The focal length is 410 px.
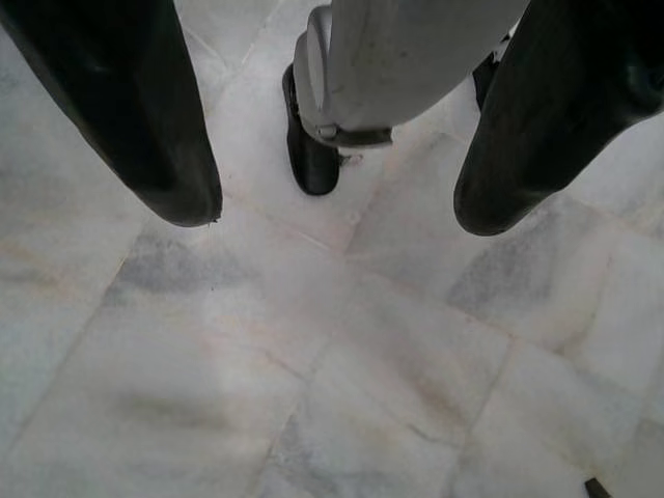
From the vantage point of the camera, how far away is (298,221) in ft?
2.014

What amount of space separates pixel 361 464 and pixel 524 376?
29.8cm

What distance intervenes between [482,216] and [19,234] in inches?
25.91

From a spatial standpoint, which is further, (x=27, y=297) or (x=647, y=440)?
(x=647, y=440)

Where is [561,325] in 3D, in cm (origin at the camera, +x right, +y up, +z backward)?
(38.2, -12.0, -67.8)

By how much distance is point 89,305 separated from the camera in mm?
576

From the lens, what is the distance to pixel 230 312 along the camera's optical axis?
60.2 centimetres

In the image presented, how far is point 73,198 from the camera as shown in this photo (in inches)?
22.55

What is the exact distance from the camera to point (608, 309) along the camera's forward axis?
69.2cm

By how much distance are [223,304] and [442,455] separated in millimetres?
417

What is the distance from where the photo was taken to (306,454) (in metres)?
0.617

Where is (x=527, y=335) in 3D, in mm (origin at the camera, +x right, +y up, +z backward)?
(320, -135, -668)

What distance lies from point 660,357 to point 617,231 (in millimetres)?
234

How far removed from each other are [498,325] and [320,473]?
362 millimetres

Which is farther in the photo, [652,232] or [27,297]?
[652,232]

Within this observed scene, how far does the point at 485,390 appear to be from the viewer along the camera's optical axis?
657 mm

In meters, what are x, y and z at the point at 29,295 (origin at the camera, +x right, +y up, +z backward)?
(-0.419, -0.058, -0.566)

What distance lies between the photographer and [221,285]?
600 millimetres

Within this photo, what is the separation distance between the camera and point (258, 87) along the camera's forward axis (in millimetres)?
602

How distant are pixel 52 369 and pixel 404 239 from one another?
0.539 m
